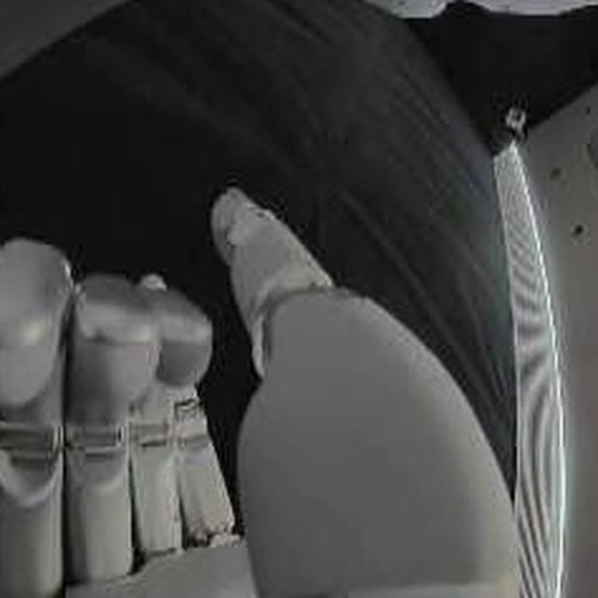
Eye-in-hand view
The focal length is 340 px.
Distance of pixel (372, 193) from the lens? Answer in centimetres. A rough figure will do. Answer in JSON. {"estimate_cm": 116}
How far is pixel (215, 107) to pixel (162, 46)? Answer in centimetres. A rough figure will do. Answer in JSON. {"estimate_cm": 19}
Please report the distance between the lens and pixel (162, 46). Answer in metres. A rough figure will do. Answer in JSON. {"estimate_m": 0.74}
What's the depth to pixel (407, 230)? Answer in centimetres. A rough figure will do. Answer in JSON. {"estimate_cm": 126}
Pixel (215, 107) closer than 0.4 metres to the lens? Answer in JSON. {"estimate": false}
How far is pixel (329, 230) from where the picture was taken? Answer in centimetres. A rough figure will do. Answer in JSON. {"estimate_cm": 94}
